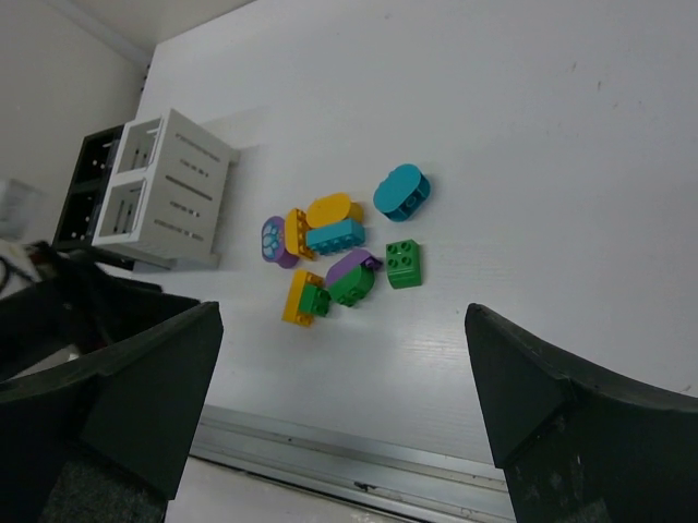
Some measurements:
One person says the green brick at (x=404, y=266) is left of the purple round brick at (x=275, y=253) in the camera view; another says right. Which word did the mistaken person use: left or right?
left
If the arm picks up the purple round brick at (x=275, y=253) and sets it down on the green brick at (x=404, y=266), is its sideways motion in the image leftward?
no
